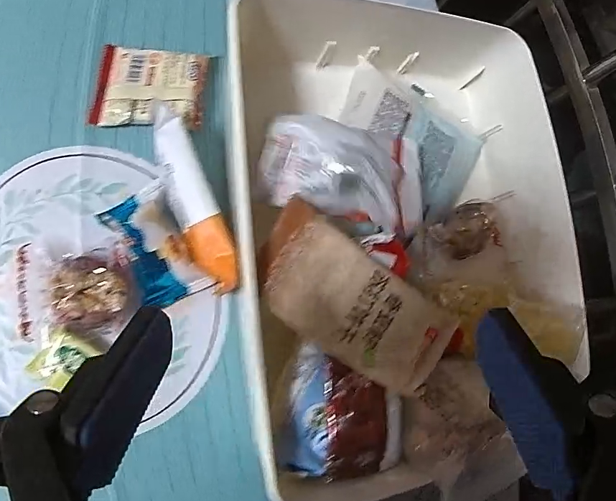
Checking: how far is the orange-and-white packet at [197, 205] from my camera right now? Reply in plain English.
Close to 0.259 m.
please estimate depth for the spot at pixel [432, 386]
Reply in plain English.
Looks like 0.258 m.
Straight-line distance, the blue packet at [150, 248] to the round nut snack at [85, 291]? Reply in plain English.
About 0.050 m.
